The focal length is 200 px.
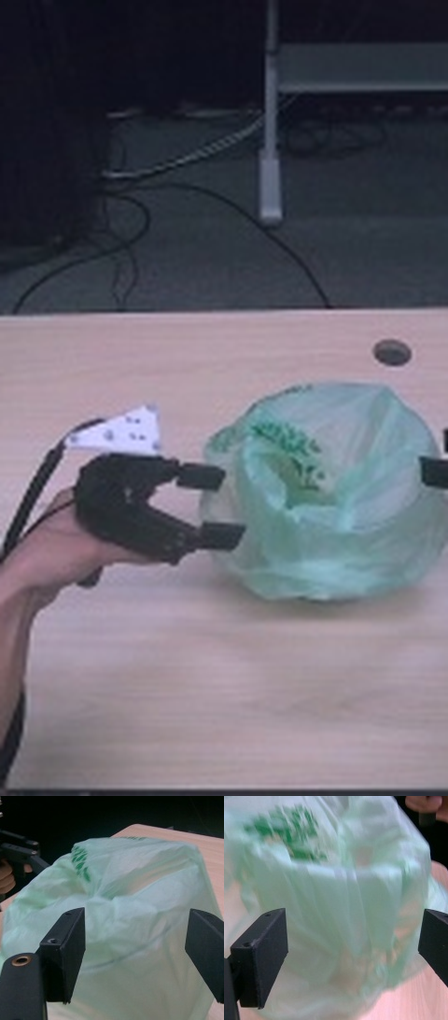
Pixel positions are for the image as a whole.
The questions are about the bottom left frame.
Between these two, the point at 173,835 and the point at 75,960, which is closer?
the point at 75,960

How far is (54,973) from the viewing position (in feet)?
0.23

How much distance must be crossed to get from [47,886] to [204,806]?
1.51 metres

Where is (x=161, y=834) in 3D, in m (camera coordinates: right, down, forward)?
(0.138, -0.205, 0.564)

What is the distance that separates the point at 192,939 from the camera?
3.74 inches

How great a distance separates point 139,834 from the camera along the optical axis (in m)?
0.61

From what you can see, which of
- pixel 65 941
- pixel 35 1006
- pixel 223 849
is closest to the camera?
pixel 35 1006

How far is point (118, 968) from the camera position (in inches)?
6.39

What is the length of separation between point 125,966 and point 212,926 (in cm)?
9.6

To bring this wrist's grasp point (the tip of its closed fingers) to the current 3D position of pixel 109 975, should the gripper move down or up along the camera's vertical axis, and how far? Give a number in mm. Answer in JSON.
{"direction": "down", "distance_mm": 48}

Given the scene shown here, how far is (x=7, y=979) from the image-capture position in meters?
0.06

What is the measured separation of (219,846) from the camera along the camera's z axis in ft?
1.42

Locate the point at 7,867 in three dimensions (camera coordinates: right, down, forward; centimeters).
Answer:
(-14.8, -5.8, 29.1)

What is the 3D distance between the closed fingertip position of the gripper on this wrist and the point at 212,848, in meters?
0.41

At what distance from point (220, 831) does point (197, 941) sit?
1647 mm

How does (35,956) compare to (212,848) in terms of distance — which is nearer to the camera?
(35,956)

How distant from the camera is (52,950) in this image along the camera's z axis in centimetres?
6.7

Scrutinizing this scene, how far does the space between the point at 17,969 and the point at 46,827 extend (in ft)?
3.33

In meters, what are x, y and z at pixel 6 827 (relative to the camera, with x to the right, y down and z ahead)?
(-0.448, -0.342, 0.864)

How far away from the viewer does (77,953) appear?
3.34 inches

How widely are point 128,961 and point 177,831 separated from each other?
487 mm

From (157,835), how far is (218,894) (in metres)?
0.30

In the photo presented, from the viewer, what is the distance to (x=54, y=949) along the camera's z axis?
6.7 cm

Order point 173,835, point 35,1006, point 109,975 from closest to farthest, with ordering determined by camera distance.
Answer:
point 35,1006, point 109,975, point 173,835

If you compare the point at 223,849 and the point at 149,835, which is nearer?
the point at 223,849

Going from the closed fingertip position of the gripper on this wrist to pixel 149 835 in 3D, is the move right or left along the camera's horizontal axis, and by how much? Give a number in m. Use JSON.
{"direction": "right", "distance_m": 0.097}

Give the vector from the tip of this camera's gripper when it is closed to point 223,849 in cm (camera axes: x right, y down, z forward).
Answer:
(22.5, -13.0, 31.0)
